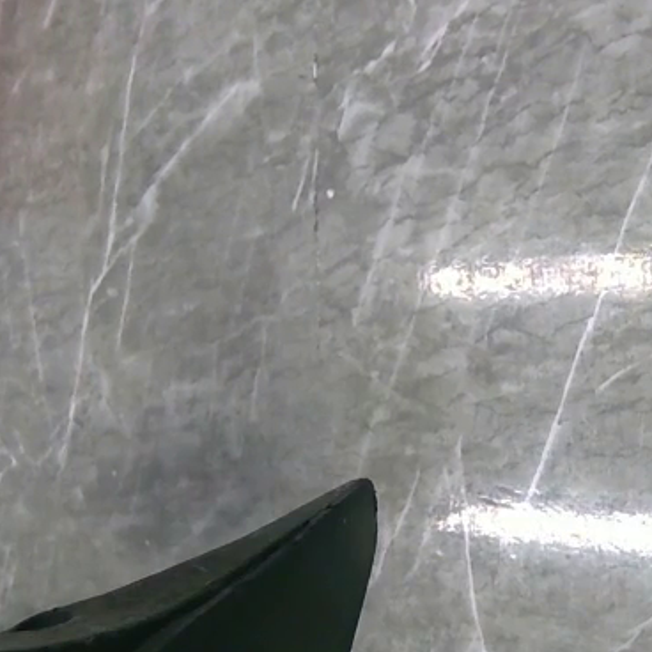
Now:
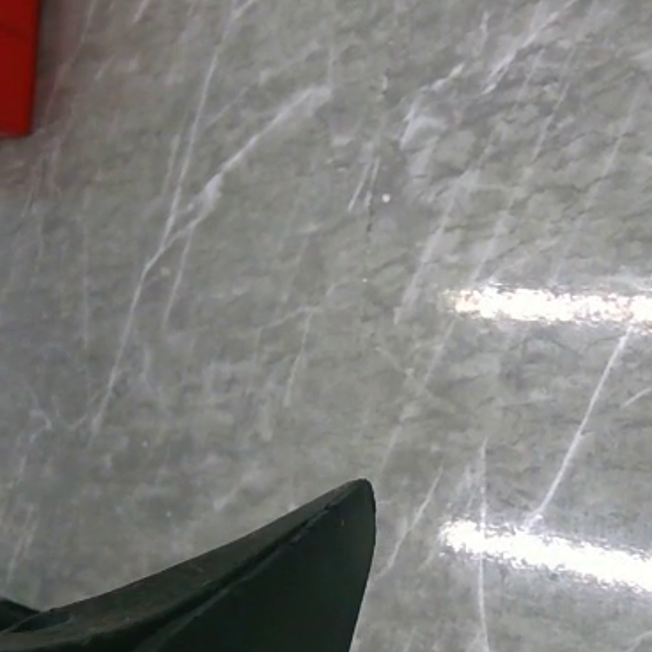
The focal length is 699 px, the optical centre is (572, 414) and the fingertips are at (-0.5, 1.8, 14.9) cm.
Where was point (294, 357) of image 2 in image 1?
[255, 369]
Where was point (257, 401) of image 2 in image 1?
[223, 419]
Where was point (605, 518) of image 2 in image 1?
[590, 509]
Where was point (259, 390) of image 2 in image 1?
[223, 407]
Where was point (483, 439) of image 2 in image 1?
[457, 438]
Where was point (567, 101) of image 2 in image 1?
[508, 72]
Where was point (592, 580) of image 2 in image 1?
[584, 574]
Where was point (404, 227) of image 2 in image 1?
[353, 223]
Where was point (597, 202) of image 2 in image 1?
[551, 178]
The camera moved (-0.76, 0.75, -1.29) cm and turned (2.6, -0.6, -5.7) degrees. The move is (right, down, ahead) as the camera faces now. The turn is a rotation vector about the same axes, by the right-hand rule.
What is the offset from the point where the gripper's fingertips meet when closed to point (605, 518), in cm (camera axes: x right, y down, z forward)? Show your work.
In image 1: (590, 509)
Lens distortion: small
Without the rotation = (590, 509) rotated by (-2.6, 0.6, 5.7) degrees = (586, 543)
Disparity in y = 543 − 518 = 25 px
Pixels from centre = 543 − 414 = 129 px
Depth = (focal length × move down − pixels from centre × move ahead) ÷ disparity = (699 × 0.75 − 129 × (-1.29)) ÷ 25 = (524.25 − (-166.41)) ÷ 25 = 690.66 ÷ 25 = 27.6 cm
Right of the camera = (x − centre x) × depth ÷ focal length = (605 − 572) × 27.6 ÷ 699 = 1.3 cm
Down from the camera = (y − centre y) × depth ÷ focal length = (518 − 414) × 27.6 ÷ 699 = 4.1 cm
From the fingertips = (right, down, depth) − fingertips = (1.3, 4.1, 27.6) − (-0.5, 1.8, 14.9) = (1.8, 2.3, 12.7) cm
Is that point where the fingertips would close? no
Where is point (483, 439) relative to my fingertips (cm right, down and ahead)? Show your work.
In image 1: (457, 438)
Lens distortion: small
Without the rotation = (457, 438) rotated by (-2.6, 0.6, 5.7) degrees = (461, 459)
Disparity in x = 461 − 483 = -22 px
Pixels from centre = 461 − 572 = -111 px
Depth = (focal length × move right − pixels from centre × move ahead) ÷ disparity = (699 × (-0.76) − (-111) × (-1.29)) ÷ (-22) = (-531.24 − 143.19) ÷ (-22) = -674.43 ÷ (-22) = 30.7 cm
Right of the camera = (x − centre x) × depth ÷ focal length = (483 − 572) × 30.7 ÷ 699 = -3.9 cm
Down from the camera = (y − centre y) × depth ÷ focal length = (439 − 414) × 30.7 ÷ 699 = 1.1 cm
From the fingertips = (right, down, depth) − fingertips = (-3.9, 1.1, 30.7) − (-0.5, 1.8, 14.9) = (-3.4, -0.7, 15.8) cm
Is that point where the fingertips would close? no
